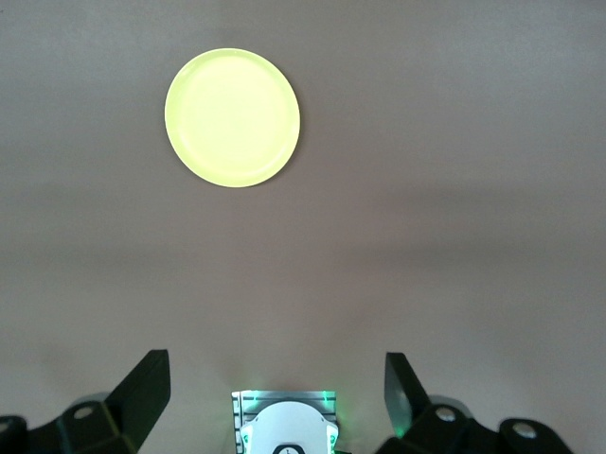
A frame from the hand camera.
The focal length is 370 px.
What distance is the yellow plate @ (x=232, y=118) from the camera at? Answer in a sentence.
Along the camera's viewing axis, the yellow plate @ (x=232, y=118) is 51.3 cm out.
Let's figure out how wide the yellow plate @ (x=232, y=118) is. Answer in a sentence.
The width of the yellow plate @ (x=232, y=118) is 18.4 cm.
